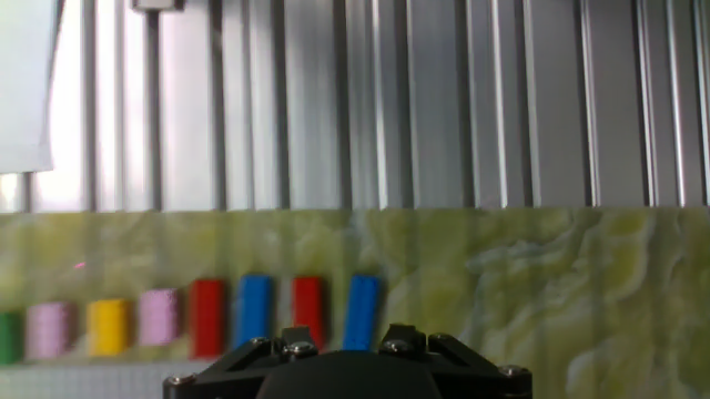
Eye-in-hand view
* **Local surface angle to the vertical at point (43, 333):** 89°
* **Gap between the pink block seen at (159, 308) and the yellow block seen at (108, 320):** 10 millimetres
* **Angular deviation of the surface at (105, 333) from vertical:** 87°
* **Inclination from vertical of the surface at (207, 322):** 84°
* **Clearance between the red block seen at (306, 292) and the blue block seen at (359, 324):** 12 millimetres
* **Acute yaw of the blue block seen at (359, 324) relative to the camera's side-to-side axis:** 84°
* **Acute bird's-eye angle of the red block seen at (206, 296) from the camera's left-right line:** 90°
